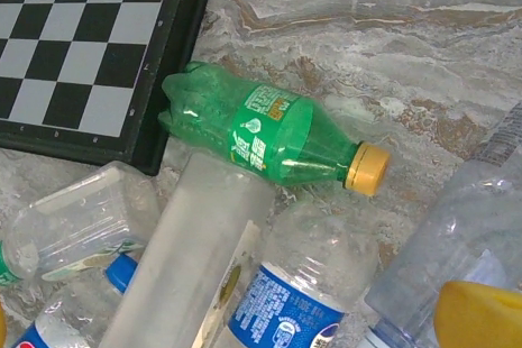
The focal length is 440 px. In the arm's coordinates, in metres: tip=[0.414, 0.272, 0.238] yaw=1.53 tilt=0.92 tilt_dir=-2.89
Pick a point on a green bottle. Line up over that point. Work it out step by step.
Green bottle: pixel (265, 135)
Where the gripper would land: (331, 322)
Offset right in the picture ≈ -0.024 m
Offset up in the picture ≈ 0.107 m
Picture right, in the arm's axes = (cos(yaw), sin(yaw)) = (cos(1.53), sin(1.53)) = (0.041, 0.999)
Picture up, in the arm's axes = (-sin(yaw), cos(yaw)) = (-0.999, 0.041)
Move = offset right × picture right + offset up × picture up = -0.024 × (0.041, 0.999) + 0.107 × (-0.999, 0.041) = (-0.108, -0.020) m
Goal = tip + move = (0.414, 0.272) + (-0.108, -0.020) = (0.306, 0.252) m
Length of the move = √((-0.108)² + (-0.020)²) = 0.110 m
Lined up before moving (within 0.02 m)? 0.110 ≥ 0.02, so no
